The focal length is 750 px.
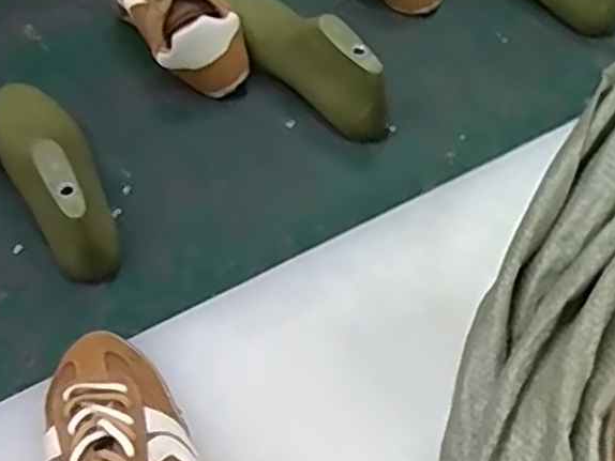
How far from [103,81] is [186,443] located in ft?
1.587

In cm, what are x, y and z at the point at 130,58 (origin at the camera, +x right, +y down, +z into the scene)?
(-19.9, -19.4, 83.0)

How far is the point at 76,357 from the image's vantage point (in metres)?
0.515

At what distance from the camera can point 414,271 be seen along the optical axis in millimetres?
612

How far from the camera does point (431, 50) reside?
889 millimetres

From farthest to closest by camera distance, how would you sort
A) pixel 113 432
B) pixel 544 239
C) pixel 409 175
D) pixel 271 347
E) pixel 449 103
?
pixel 449 103 → pixel 409 175 → pixel 271 347 → pixel 113 432 → pixel 544 239

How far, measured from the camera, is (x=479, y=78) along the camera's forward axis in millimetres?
848

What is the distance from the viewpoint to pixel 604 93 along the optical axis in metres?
0.436

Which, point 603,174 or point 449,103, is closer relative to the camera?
point 603,174

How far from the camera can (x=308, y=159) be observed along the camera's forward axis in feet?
2.476

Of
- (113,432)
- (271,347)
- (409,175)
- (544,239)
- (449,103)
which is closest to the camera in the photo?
(544,239)

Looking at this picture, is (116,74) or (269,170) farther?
(116,74)

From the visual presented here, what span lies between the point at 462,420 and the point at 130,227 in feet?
1.333

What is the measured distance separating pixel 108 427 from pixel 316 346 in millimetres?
184

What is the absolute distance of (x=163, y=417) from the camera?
0.483 metres

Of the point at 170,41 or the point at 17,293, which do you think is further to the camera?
the point at 170,41

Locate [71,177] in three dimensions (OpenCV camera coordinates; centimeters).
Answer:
(-19.7, -4.5, 61.1)

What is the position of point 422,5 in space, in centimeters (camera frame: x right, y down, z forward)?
(13.3, -26.2, 89.9)

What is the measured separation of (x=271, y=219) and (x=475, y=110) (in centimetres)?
25.7

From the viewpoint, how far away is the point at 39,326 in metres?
0.612

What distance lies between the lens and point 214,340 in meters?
0.576

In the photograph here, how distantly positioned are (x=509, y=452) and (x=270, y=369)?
27.4cm

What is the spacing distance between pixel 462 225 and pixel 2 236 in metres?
0.409
